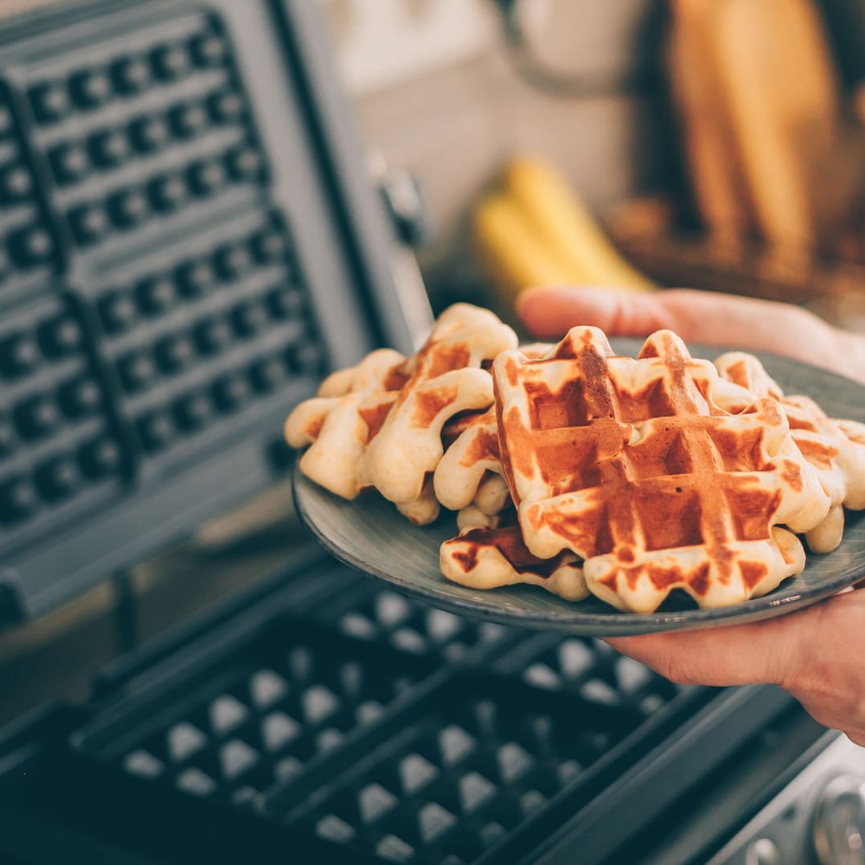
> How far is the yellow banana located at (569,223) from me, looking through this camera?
95.5 cm
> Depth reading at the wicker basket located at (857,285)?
94.8 cm
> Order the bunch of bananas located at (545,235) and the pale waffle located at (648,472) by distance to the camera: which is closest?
the pale waffle
